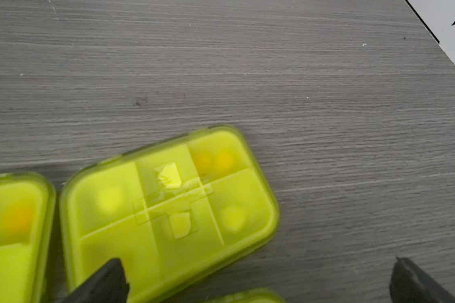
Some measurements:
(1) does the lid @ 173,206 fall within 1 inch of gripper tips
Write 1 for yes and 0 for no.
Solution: 0
